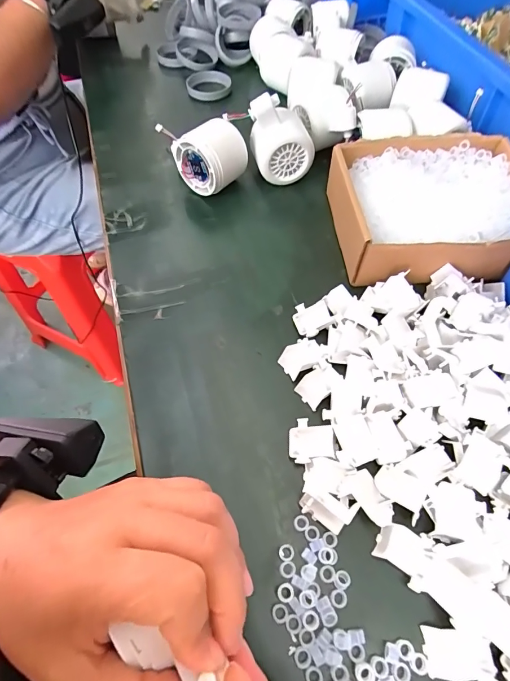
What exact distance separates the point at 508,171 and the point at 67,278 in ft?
2.553

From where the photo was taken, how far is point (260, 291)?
0.326 m

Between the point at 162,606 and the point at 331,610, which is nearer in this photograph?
the point at 162,606

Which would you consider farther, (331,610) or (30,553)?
(331,610)

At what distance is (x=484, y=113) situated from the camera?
1.327 feet

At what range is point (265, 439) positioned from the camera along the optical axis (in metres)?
0.262

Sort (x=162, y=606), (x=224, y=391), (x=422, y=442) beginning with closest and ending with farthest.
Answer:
(x=162, y=606) → (x=422, y=442) → (x=224, y=391)

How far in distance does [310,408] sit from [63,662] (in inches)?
7.37

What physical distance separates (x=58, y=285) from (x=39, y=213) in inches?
9.10

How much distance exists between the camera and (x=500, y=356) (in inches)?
10.51

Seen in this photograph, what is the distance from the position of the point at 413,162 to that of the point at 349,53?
0.209 m

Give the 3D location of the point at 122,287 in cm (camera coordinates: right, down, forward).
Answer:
(-11.3, -4.5, 32.1)

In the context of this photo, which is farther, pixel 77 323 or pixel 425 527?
pixel 77 323

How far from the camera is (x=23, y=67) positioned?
44.1 centimetres

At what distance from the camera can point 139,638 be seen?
0.520ft

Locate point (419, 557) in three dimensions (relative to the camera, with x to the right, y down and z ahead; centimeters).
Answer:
(9.5, 12.5, 21.7)

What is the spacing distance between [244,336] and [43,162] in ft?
1.815

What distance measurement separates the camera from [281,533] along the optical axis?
23.1 centimetres

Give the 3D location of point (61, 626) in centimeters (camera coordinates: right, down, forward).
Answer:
(-7.7, 11.3, 15.0)

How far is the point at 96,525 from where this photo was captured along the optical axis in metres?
0.164

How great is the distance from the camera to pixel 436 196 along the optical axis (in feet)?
1.117

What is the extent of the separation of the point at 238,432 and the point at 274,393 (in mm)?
39

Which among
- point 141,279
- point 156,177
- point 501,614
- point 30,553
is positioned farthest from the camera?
point 156,177
